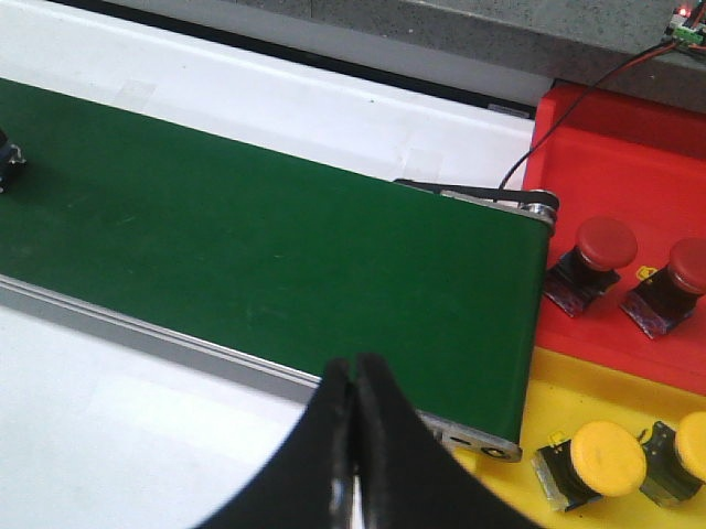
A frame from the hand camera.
The yellow button at pixel x=609, y=462: left or right of the hand?

My answer: right.

Question for the scene: gripper goes 20 cm ahead in its facing direction — is the red tray at pixel x=626, y=159 still beyond it? Reply YES or NO.

YES.

How far is it, along the gripper's heading, from the fingertips to the yellow tray at pixel x=571, y=391?

Looks like 21.8 cm.

How far is it, along the gripper's heading, from the fingertips to the yellow button at pixel x=609, y=462?

Close to 12.7 cm.

Which way to the yellow tray at pixel x=571, y=391 from the tool tip, left or right?

Right for the yellow tray at pixel x=571, y=391.

Should the arm shift up or down, in the image from its camera, to be aimed at the yellow button at pixel x=609, y=462?

It has to go down to point at the yellow button at pixel x=609, y=462.

